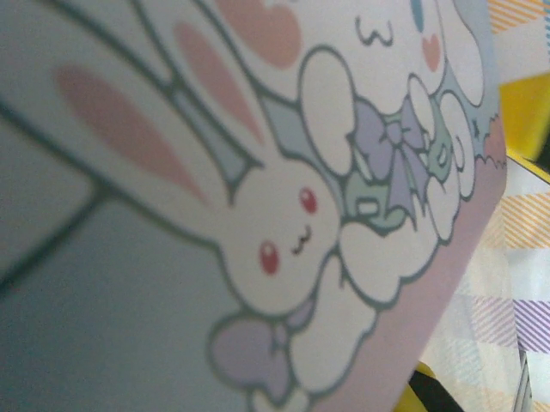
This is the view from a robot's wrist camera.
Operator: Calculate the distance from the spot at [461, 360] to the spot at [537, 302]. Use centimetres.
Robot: around 36.2cm
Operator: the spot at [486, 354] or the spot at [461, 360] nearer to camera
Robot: the spot at [461, 360]
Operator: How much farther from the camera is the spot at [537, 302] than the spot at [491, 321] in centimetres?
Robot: around 15.1cm
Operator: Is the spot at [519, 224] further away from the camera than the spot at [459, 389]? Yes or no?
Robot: yes
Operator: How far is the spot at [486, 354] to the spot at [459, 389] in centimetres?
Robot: around 11.1cm
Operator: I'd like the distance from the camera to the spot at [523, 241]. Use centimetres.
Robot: around 54.7cm
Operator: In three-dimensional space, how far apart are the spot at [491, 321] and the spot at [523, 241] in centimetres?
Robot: around 23.0cm
